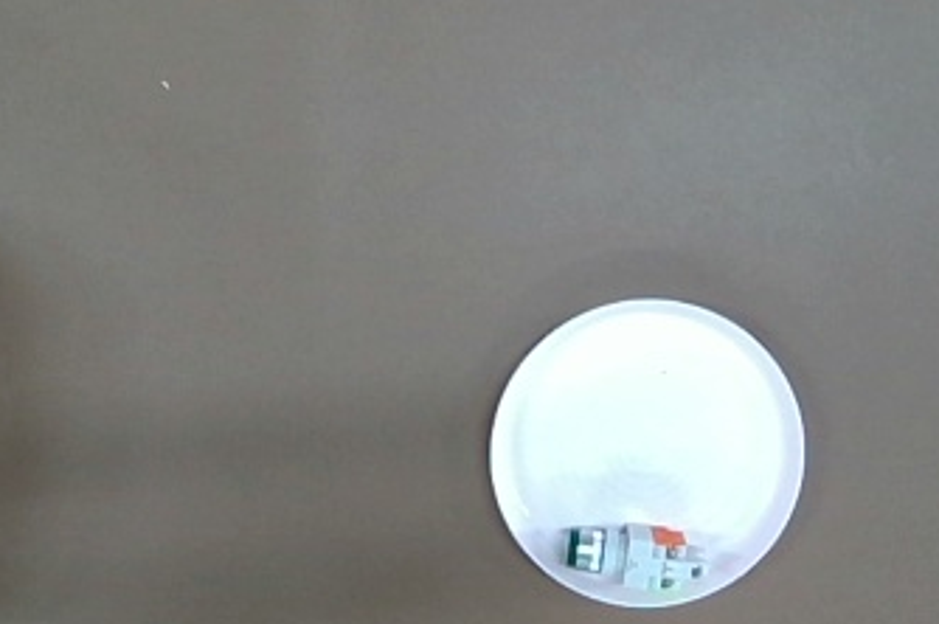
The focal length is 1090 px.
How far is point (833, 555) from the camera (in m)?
0.666
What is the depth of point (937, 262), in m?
0.638
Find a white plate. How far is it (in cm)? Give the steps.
Pixel: (650, 411)
Edges: (538, 563), (759, 342)
Size in pixels = sqrt((759 - 538)**2 + (563 - 342)**2) = 313 px
True size ~ 18.5 cm
Depth = focal length * true size / size in pixels = 1090 * 18.5 / 313 = 64.4 cm
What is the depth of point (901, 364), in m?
0.647
